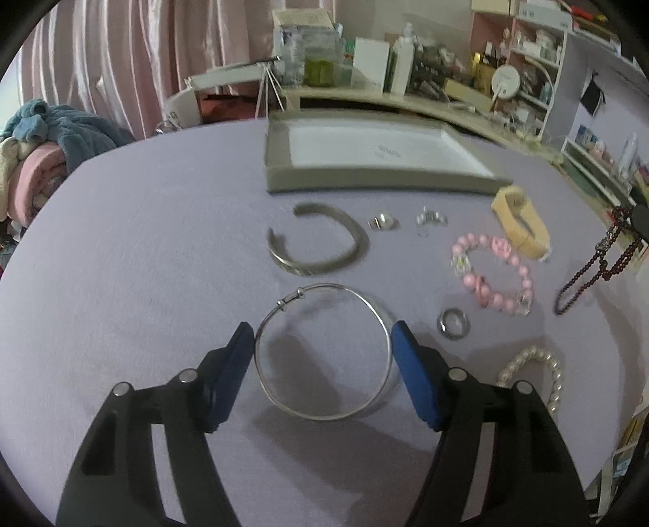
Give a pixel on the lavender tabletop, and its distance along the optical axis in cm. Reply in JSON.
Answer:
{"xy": [142, 251], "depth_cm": 16.7}

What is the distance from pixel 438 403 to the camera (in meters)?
0.064

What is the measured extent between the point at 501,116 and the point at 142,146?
1.168m

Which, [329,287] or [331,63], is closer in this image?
[329,287]

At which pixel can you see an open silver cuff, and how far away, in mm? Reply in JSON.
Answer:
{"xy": [320, 240], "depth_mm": 183}

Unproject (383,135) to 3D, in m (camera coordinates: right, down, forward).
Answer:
(0.090, -0.193, 0.330)

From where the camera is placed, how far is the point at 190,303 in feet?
0.466

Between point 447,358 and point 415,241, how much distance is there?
0.317 feet

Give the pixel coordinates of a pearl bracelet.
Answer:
[536, 370]

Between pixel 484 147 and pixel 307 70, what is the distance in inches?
21.02

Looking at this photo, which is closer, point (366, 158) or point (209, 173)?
point (209, 173)

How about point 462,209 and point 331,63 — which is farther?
point 331,63

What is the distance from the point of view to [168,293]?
5.73 inches

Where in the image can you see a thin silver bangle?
[325,351]

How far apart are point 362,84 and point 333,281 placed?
0.775 m

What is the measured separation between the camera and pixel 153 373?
11.0 centimetres

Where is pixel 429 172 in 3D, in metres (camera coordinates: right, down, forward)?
(0.104, -0.090, 0.217)

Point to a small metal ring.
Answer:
[453,322]

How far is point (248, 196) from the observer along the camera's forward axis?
0.215 m

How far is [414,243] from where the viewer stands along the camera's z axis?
18.7 centimetres

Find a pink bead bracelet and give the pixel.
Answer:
(492, 274)

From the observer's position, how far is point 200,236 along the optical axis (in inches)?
7.11

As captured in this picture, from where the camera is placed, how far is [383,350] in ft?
0.429
